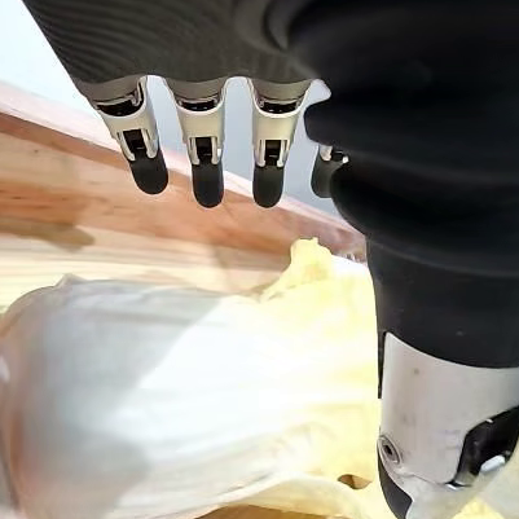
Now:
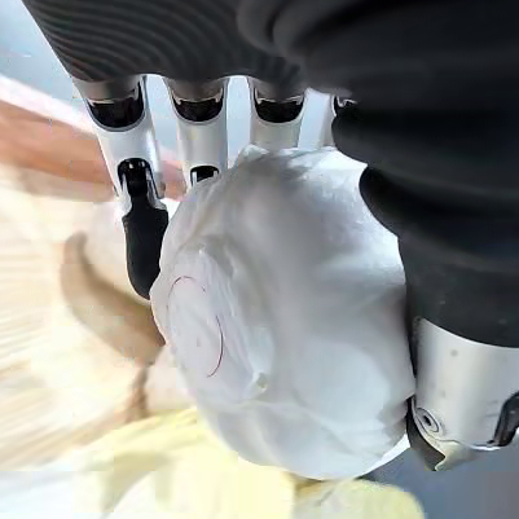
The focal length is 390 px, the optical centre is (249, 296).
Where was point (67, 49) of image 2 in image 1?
on the gripper
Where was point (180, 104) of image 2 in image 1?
on the gripper
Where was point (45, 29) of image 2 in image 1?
on the gripper
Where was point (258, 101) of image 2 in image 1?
on the gripper
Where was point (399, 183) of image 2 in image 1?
on the gripper
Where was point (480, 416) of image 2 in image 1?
on the gripper
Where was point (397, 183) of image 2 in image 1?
on the gripper
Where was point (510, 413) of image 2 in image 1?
on the gripper
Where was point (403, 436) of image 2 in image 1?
on the gripper
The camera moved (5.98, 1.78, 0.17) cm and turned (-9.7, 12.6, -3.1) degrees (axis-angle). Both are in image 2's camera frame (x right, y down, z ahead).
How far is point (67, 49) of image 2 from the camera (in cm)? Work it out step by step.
Match in image 1: it moves with the camera, so can't triangulate
Depth by eye ≈ 8.4 cm
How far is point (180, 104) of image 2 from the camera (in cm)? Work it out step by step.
Match in image 1: it moves with the camera, so can't triangulate
Depth by eye ≈ 13.5 cm
